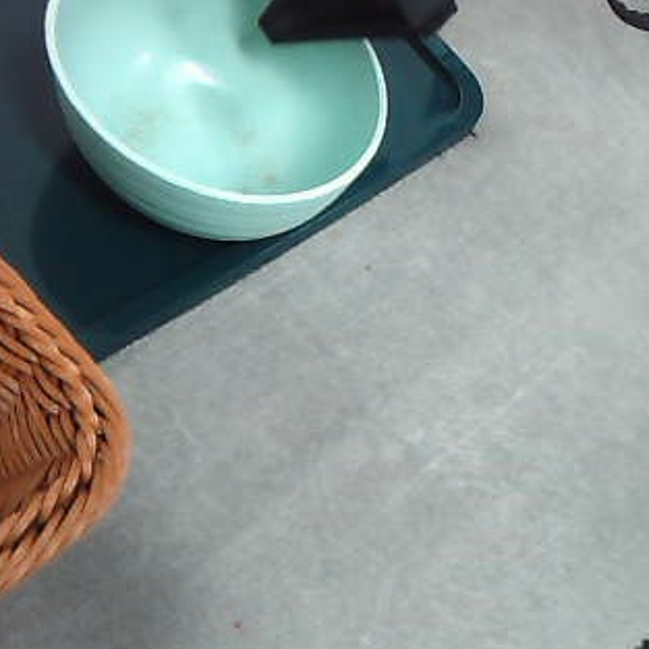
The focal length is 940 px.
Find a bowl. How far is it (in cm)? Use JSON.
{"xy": [231, 133], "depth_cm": 39.1}
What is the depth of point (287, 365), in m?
0.363
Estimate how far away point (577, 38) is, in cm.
50.6
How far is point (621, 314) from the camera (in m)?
0.438
